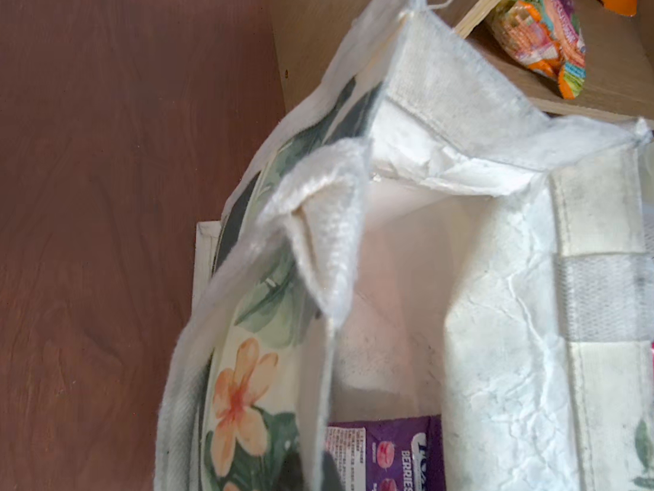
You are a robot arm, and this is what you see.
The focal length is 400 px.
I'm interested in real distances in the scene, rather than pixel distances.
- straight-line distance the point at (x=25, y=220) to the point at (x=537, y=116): 32.1 centimeters.
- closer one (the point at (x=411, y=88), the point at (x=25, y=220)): The point at (x=411, y=88).
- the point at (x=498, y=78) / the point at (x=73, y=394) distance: 29.7 centimeters.
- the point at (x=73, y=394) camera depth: 26.1 centimeters.
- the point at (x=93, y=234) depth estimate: 29.4 centimeters.
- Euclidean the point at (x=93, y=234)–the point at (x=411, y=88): 26.6 centimeters.
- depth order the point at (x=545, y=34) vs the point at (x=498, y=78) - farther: The point at (x=545, y=34).
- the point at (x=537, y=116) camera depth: 14.9 centimeters.
